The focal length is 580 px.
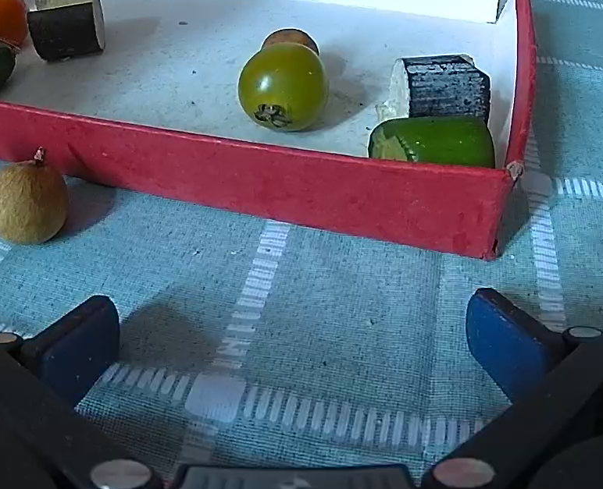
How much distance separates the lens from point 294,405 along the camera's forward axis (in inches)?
5.62

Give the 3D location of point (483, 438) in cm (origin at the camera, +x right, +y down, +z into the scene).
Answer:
(2.2, 2.4, 6.7)

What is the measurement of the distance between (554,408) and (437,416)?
0.235 ft

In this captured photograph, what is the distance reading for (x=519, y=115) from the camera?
17.9 centimetres

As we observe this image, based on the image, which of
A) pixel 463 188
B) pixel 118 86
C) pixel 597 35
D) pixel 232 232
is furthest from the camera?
pixel 597 35

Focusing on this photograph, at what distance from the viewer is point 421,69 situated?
0.630 ft

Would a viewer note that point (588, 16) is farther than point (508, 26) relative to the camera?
Yes

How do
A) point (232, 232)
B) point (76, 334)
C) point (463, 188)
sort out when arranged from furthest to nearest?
point (232, 232), point (463, 188), point (76, 334)

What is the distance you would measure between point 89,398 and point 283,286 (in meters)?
0.07

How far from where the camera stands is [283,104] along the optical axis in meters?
0.21

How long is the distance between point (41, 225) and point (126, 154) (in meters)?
0.04

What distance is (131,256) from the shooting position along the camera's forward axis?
7.12 inches

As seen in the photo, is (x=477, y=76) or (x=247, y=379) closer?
(x=247, y=379)

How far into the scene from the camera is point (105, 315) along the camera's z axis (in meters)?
0.13

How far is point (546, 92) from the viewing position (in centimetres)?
25.2

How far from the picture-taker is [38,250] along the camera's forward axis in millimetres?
182

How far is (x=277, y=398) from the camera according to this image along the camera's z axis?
14.4 cm

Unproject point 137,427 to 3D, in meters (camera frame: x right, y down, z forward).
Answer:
(-0.041, 0.047, 0.138)

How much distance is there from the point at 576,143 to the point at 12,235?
216 millimetres

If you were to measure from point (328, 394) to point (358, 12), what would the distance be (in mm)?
229

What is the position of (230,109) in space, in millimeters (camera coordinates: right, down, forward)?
(-30, -57, 240)

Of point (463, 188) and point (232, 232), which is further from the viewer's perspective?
point (232, 232)

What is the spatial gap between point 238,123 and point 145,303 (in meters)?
0.10
